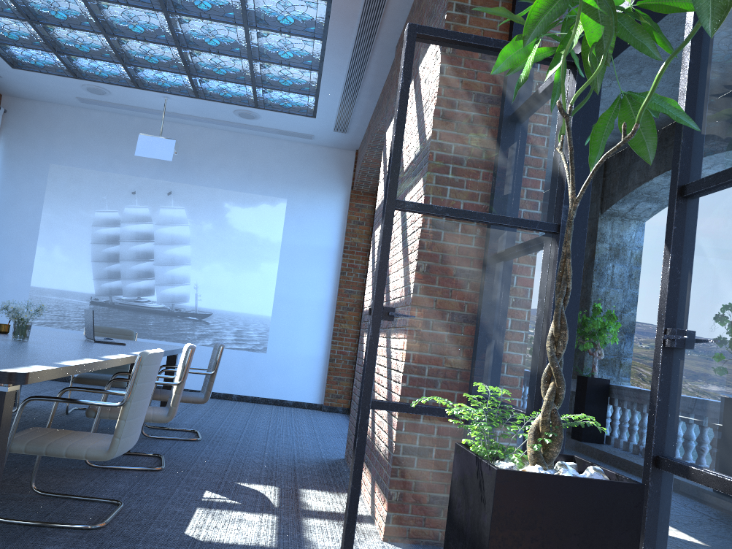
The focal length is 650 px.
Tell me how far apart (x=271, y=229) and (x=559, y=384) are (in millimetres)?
8585

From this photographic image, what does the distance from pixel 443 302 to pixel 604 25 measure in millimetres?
1253

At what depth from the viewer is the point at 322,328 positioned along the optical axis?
9.77m

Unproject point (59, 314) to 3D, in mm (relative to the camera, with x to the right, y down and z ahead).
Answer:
(-4426, 576, 9331)

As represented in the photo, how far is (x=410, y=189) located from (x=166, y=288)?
7516 mm

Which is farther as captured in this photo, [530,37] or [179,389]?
[179,389]

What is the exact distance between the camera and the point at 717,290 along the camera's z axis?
181cm

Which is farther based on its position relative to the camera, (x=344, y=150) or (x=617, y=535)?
(x=344, y=150)

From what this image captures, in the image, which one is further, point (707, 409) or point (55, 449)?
point (55, 449)

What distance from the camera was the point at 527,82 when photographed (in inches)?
112

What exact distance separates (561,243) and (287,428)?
5327 millimetres

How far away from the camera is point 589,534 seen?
131 centimetres

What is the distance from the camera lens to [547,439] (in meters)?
1.48

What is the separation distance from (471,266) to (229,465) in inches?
126

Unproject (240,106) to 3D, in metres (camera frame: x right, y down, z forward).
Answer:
(-1.67, -2.23, 8.69)

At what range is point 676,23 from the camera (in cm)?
575

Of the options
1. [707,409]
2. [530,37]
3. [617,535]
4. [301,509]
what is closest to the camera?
[617,535]

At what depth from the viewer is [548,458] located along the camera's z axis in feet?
4.83

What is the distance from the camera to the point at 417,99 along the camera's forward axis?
9.10ft

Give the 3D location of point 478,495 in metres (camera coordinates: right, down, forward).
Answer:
(0.24, 0.48, 1.39)

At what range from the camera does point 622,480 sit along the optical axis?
141cm

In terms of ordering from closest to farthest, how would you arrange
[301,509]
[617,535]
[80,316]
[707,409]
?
[617,535] < [707,409] < [301,509] < [80,316]

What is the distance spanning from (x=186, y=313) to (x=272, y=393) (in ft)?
5.71
